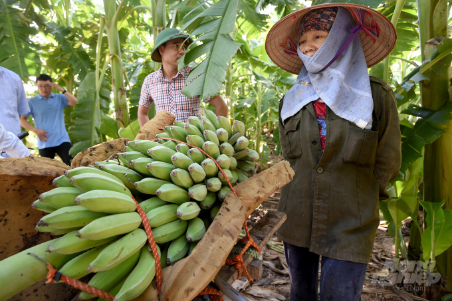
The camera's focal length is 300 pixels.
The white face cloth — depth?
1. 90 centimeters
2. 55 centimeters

1

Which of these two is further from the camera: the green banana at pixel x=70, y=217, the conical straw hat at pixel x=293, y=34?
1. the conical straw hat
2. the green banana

1

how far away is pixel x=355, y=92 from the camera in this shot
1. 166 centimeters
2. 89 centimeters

2

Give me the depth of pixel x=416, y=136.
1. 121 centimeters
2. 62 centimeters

1

